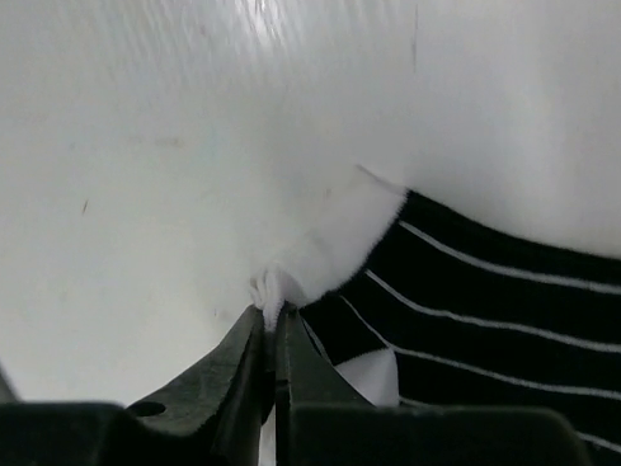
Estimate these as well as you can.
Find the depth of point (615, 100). 12.1cm
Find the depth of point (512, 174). 13.1cm
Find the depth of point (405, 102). 13.0cm
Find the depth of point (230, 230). 15.2cm
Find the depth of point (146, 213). 15.6cm
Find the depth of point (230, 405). 8.0cm
